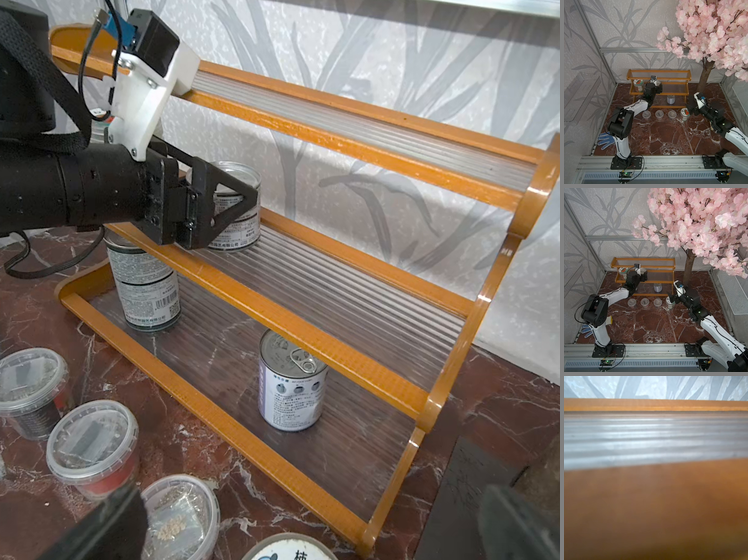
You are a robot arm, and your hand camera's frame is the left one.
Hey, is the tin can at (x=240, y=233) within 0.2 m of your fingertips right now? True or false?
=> false
